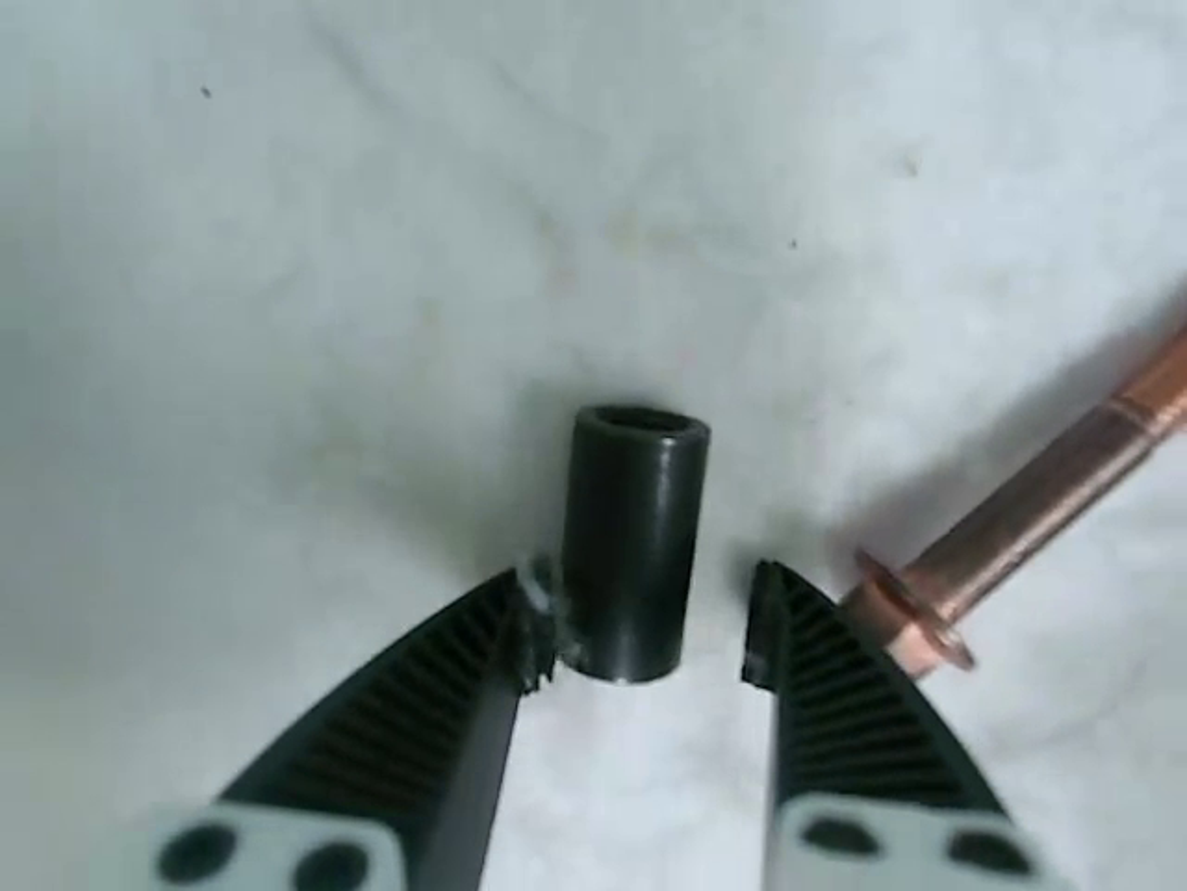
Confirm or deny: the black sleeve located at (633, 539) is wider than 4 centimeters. No.
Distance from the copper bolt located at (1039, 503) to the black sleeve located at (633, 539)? 5.3 centimeters.
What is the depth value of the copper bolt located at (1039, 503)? 10.9 centimeters.
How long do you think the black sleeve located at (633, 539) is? 3.8 centimeters.
